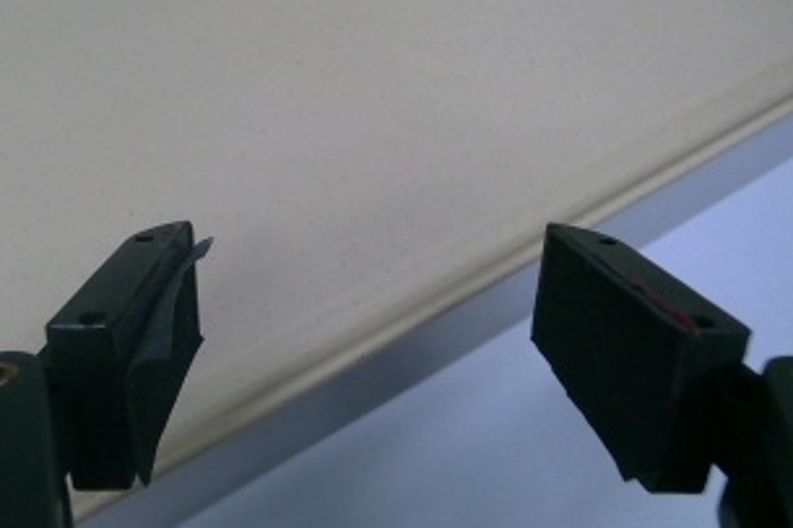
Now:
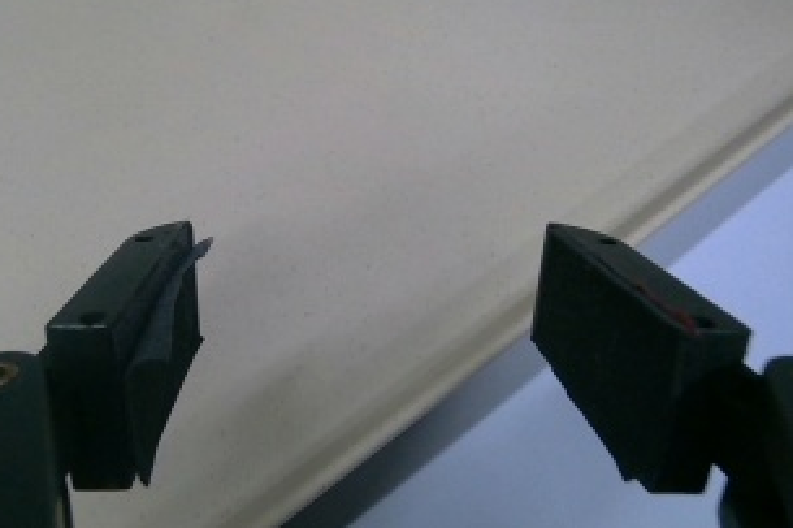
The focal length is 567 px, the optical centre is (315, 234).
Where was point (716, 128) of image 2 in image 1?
[726, 89]
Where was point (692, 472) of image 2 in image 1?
on the gripper
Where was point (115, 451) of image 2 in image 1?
on the gripper
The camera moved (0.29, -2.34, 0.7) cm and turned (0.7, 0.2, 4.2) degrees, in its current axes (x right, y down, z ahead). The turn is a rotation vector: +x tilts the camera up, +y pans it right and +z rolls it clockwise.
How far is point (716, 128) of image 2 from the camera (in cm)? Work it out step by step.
Same point in image 1: (726, 89)
Lens distortion: small
Corrected for the turn = (726, 89) rotated by (-0.7, -0.2, -4.2) degrees = (710, 67)
Disparity in y = 67 - 128 = -61 px
Pixels from centre = 67 - 234 = -167 px
Depth = (focal length * move down - pixels from centre * move ahead) / disparity = (567 * (-2.34) - (-167) * 0.7) / (-61) = (-1326.78 - (-116.9)) / (-61) = -1209.88 / (-61) = 19.8 cm
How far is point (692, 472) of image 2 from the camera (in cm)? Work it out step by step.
Same point in image 1: it moves with the camera, so can't triangulate
Estimated depth ≈ 7.4 cm
